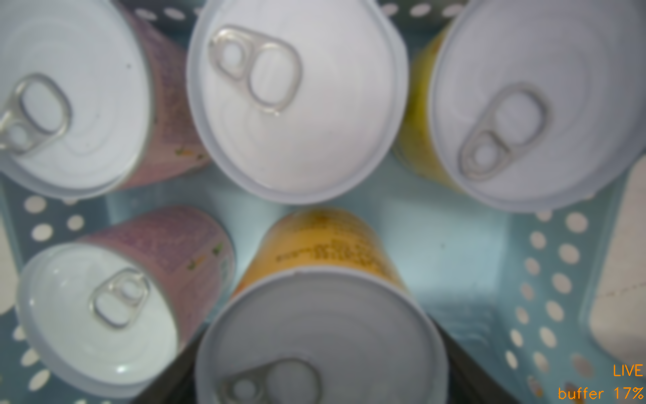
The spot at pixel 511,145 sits 3.1 inches from the camera.
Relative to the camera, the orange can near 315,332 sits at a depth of 2.5 inches.
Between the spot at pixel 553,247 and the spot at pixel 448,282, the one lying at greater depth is the spot at pixel 448,282.
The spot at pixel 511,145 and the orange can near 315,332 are 3.5 inches apart.
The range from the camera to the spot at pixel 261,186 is 3.5 inches.
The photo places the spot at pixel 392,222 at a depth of 5.9 inches.
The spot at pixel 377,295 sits 2.4 inches from the camera.
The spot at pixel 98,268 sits 3.8 inches from the camera.
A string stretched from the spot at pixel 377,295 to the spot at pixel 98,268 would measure 4.6 inches.
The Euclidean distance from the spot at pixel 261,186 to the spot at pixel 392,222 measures 3.8 inches.
